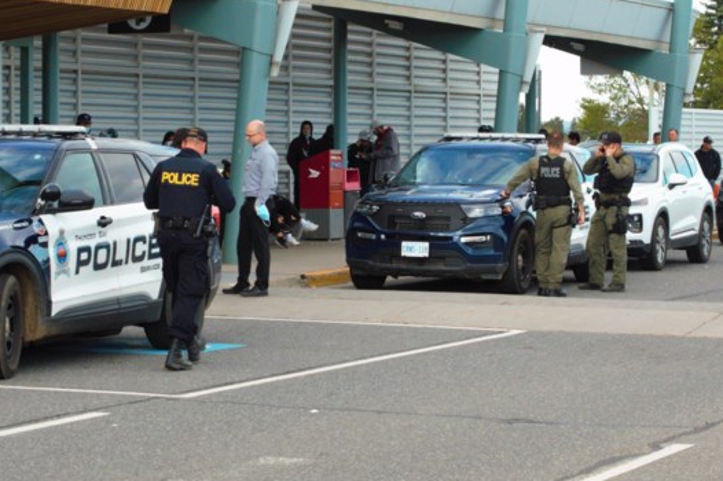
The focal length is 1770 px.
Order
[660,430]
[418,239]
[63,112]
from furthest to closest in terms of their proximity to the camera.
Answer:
1. [63,112]
2. [418,239]
3. [660,430]

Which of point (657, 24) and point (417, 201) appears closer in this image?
point (417, 201)

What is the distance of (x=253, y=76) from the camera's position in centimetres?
2385

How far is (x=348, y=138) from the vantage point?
34565 mm

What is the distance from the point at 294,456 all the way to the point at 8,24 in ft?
50.2

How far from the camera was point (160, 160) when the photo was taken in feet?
47.5

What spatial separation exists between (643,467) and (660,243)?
16.1m

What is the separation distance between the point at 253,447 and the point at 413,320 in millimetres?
7409

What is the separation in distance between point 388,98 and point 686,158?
1014cm

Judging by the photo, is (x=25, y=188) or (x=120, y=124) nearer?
(x=25, y=188)

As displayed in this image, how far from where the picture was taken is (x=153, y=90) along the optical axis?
96.7 feet

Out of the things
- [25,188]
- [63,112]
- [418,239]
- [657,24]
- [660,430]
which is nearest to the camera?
[660,430]

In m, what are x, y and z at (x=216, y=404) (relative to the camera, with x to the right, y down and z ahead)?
(-0.93, 1.05, 11.29)

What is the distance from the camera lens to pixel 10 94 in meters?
25.9

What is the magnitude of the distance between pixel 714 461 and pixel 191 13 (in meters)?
16.4

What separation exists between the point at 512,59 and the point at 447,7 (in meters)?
1.77

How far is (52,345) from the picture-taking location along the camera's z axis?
1486 centimetres

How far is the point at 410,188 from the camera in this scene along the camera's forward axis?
807 inches

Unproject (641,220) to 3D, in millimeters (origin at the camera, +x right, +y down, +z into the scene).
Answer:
(3808, -274, 24235)

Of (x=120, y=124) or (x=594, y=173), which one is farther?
(x=120, y=124)

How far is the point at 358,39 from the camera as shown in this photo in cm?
3474

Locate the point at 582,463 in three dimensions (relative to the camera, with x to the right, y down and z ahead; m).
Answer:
(1.13, 1.14, 9.14)

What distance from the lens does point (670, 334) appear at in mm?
15759
